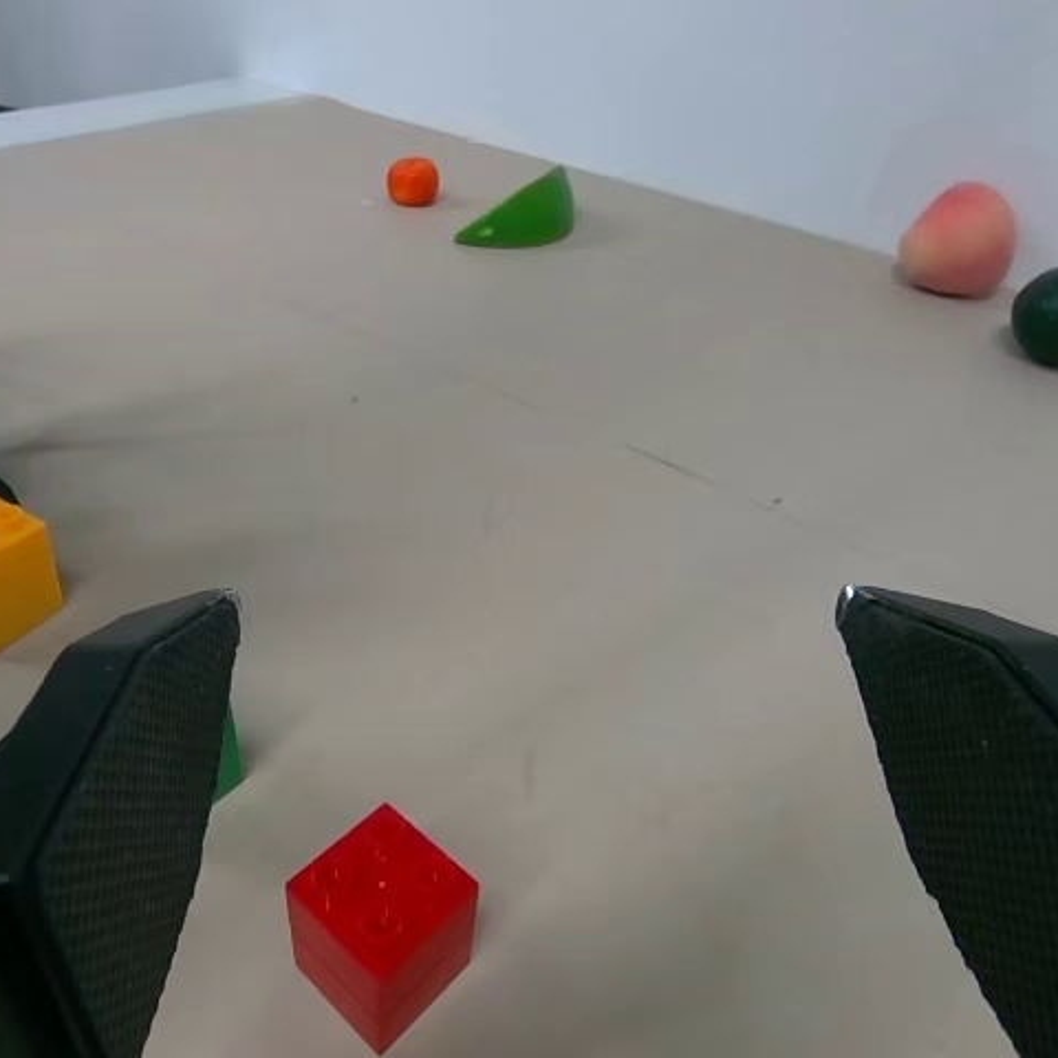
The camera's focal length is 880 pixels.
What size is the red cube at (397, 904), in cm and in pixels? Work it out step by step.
True span ≈ 4.1 cm
Endpoints: (318, 983), (446, 856)
Apparent span = sqrt((446 - 318)^2 + (983 - 856)^2) = 180 px
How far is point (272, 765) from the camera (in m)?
0.244
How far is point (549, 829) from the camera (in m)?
0.233
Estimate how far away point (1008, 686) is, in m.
0.073
